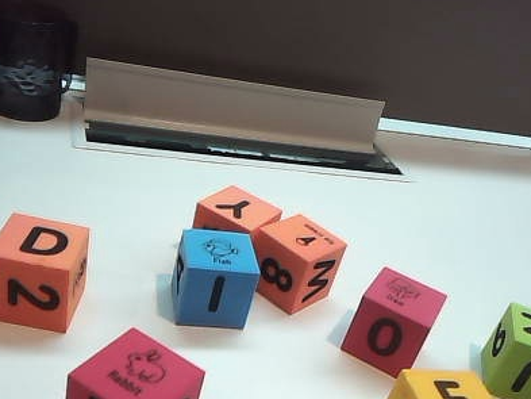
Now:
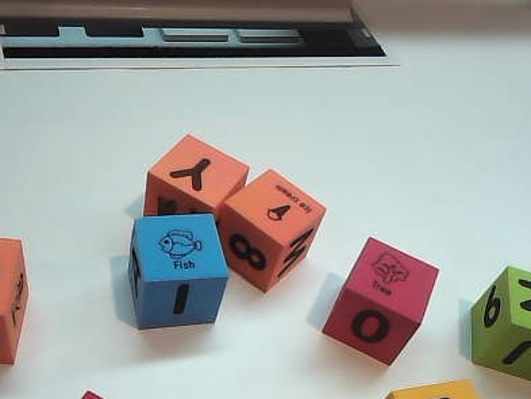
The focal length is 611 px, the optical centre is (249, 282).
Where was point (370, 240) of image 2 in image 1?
[386, 268]
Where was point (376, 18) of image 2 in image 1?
[396, 152]
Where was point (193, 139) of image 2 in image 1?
[237, 189]
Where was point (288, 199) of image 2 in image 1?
[314, 234]
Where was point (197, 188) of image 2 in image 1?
[238, 217]
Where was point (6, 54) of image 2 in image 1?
[88, 139]
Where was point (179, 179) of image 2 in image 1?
[222, 210]
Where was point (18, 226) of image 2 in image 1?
hidden
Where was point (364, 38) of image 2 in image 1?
[384, 163]
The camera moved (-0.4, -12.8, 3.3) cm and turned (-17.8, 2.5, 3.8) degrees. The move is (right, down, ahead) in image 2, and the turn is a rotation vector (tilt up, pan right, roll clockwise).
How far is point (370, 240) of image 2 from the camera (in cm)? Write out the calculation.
Same point in image 1: (386, 268)
Lens distortion: small
Corrected for the turn = (386, 268) rotated by (17.8, -2.5, -3.8) degrees = (358, 62)
Shift in y = 62 - 240 = -178 px
Pixels from centre = 62 - 282 = -220 px
Depth = (focal length × move down - pixels from centre × move ahead) / shift = (611 × (-12.8) - (-220) × 3.3) / (-178) = (-7820.8 - (-726)) / (-178) = -7094.8 / (-178) = 39.9 cm
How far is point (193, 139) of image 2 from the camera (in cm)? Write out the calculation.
Same point in image 1: (237, 189)
Lens distortion: small
Corrected for the turn = (237, 189) rotated by (17.8, -2.5, -3.8) degrees = (194, -20)
Shift in y = -20 - 139 = -159 px
Pixels from centre = -20 - 282 = -302 px
Depth = (focal length × move down - pixels from centre × move ahead) / shift = (611 × (-12.8) - (-302) × 3.3) / (-159) = (-7820.8 - (-996.6)) / (-159) = -6824.2 / (-159) = 42.9 cm
